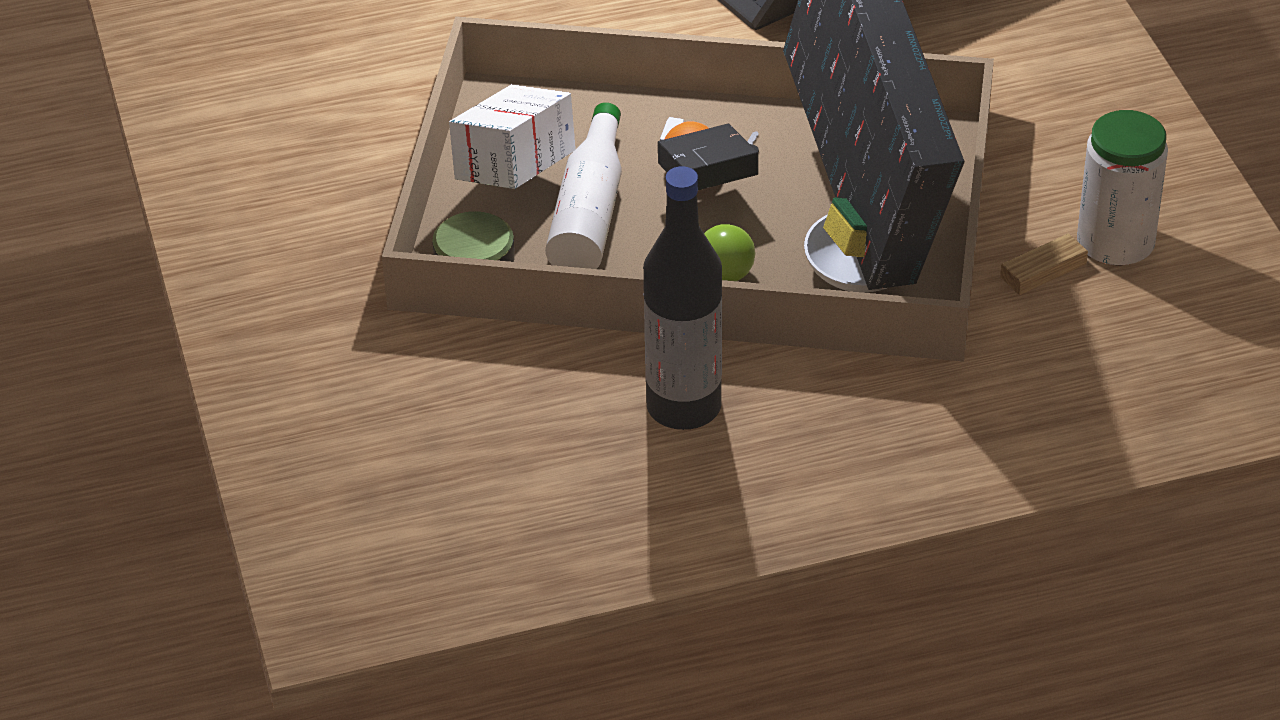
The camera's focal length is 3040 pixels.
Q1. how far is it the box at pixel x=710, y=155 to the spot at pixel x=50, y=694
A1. 1.17 m

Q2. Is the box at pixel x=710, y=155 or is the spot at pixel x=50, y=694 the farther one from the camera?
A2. The spot at pixel x=50, y=694

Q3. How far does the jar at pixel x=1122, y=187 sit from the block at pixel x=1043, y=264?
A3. 0.12 m

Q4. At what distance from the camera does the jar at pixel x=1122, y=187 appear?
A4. 3.12 m

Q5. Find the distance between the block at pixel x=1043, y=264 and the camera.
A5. 3.17 m

